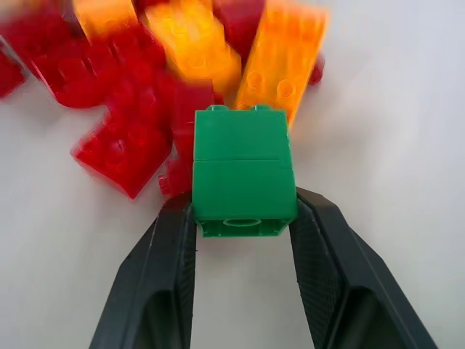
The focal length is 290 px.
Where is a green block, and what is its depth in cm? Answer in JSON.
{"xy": [244, 196], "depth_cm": 8.3}
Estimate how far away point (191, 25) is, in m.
0.160
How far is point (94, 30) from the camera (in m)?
0.166
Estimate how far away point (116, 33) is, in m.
0.166
